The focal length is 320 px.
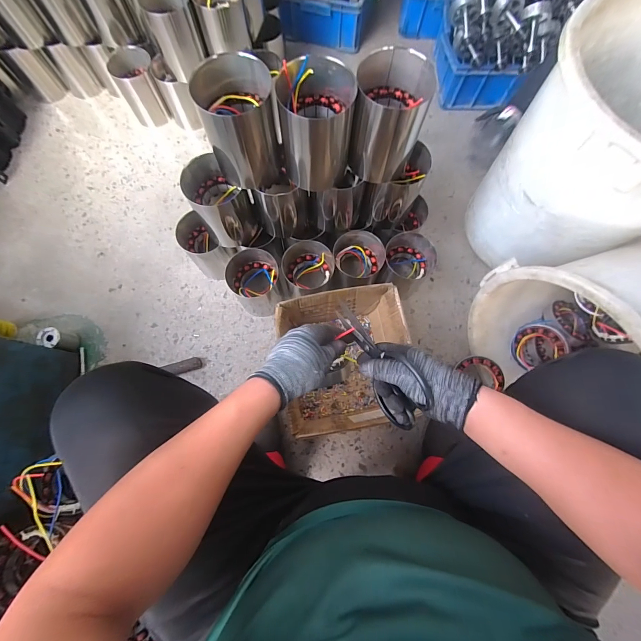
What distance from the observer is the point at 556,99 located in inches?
21.02

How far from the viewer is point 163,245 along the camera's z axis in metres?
0.91

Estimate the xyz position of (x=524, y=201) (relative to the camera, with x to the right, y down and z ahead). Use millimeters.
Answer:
(430, -252, 679)

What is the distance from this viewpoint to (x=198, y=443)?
33.1 centimetres

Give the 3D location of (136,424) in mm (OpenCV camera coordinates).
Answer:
(-230, 130, 403)

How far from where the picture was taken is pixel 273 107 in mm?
502

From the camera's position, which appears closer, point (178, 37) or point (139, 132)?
point (178, 37)

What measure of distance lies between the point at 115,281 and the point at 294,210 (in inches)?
21.67

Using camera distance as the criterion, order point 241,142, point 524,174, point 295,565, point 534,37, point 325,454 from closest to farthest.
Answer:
point 295,565
point 241,142
point 524,174
point 325,454
point 534,37

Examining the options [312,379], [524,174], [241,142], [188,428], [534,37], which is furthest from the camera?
[534,37]

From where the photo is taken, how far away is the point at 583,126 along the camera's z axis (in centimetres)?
50.0

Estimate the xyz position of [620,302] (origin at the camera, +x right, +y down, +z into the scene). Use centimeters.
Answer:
(43.7, -2.6, 47.0)

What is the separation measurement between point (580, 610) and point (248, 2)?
4.477 ft

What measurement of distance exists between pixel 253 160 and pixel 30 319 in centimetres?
74.6

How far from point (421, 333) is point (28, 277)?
107.6 cm

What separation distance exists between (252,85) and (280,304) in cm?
40.3

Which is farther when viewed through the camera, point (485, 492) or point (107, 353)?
point (107, 353)

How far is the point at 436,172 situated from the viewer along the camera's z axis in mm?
1015

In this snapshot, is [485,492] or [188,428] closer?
[188,428]

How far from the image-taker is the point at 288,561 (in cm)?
32.0

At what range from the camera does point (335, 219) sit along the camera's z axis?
2.450 ft

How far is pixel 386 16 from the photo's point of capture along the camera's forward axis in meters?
1.26

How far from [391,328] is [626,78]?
72.3 centimetres
